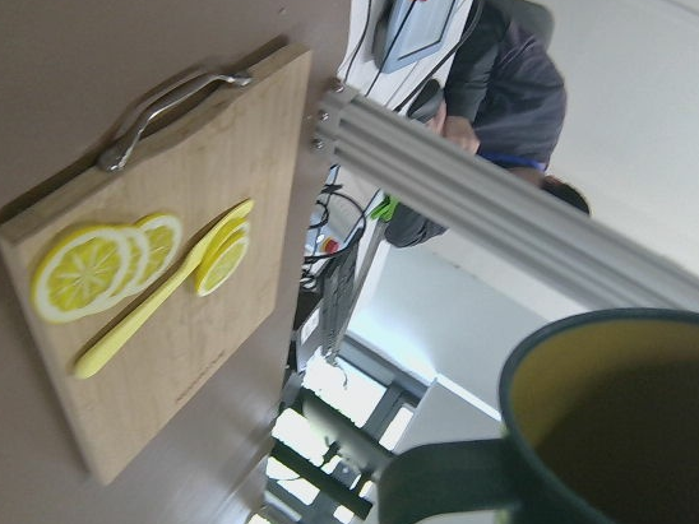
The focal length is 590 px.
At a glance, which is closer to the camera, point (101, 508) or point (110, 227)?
point (110, 227)

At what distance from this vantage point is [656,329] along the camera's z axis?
180mm

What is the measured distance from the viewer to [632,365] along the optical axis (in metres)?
0.184

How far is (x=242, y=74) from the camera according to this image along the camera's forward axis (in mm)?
375

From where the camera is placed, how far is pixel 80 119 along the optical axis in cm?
29.0

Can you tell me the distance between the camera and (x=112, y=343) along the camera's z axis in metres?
0.381

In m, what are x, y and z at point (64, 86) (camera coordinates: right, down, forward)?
(-0.130, -0.081, 0.270)

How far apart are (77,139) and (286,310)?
0.488 meters

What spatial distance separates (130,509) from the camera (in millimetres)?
653

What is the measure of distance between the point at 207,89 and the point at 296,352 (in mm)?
783

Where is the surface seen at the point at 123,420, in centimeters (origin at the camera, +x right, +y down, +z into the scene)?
(-18.0, 12.6, 47.5)

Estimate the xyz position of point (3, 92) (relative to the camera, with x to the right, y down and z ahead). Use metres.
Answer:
(-0.144, -0.070, 0.245)

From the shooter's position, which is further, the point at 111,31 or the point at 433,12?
the point at 433,12

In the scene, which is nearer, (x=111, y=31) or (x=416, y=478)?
(x=416, y=478)

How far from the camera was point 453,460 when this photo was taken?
13.9cm

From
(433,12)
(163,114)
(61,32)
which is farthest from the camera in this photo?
(433,12)

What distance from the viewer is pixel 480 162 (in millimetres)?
476

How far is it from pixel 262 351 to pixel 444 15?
0.580 metres

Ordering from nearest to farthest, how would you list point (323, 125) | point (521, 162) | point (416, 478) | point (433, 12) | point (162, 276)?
point (416, 478) → point (162, 276) → point (323, 125) → point (433, 12) → point (521, 162)

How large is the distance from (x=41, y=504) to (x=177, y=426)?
7.27 inches

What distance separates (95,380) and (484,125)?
1.175m

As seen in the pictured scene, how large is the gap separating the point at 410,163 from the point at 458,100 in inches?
35.22

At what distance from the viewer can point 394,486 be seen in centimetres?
13.7
